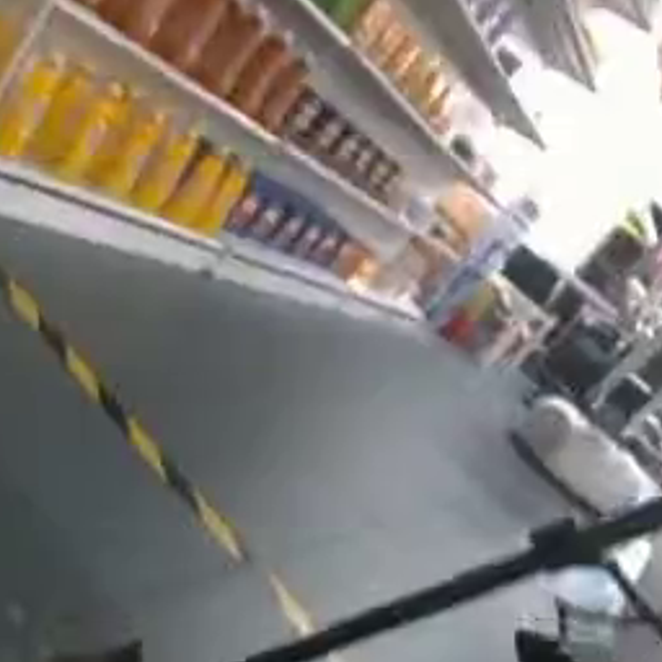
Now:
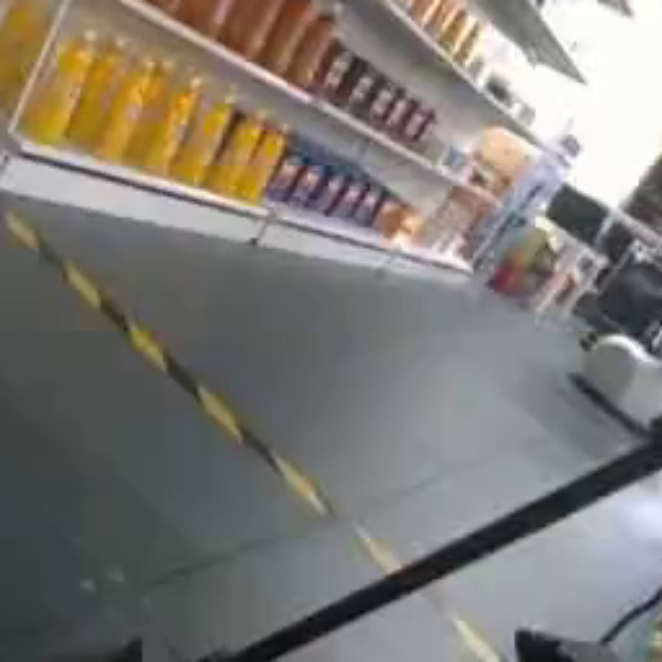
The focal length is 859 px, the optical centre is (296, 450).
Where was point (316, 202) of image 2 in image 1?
[274, 241]
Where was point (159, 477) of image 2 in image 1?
[74, 512]
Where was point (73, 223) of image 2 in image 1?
[23, 240]
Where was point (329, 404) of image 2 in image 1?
[261, 446]
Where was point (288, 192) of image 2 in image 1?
[246, 228]
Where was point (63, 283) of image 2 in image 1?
[3, 301]
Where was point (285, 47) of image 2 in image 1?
[256, 88]
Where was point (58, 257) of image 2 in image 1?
[2, 274]
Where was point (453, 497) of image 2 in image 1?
[373, 550]
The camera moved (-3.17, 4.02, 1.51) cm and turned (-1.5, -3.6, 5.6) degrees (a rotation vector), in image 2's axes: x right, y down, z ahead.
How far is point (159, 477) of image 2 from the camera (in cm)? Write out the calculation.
In image 1: (74, 512)
Lens distortion: small
Without the rotation = (74, 512) rotated by (1.5, 3.6, -5.6) degrees = (137, 507)
Disparity in y = 507 - 477 = 30 px
Pixels from centre = 507 - 450 = 57 px
Depth = (focal length · move down - pixels from centre · move ahead) / disparity = (859 · 4.02 - 57 · 1.51) / 30 = (3453.18 - 86.07) / 30 = 3367.11 / 30 = 112.2 cm
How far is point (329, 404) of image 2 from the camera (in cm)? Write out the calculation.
In image 1: (261, 446)
Lens distortion: small
Without the rotation = (261, 446) rotated by (1.5, 3.6, -5.6) degrees = (314, 424)
Disparity in y = 424 - 404 = 20 px
Pixels from centre = 424 - 450 = -26 px
Depth = (focal length · move down - pixels from centre · move ahead) / disparity = (859 · 4.02 - (-26) · 1.51) / 20 = (3453.18 - (-39.26)) / 20 = 3492.44 / 20 = 174.6 cm
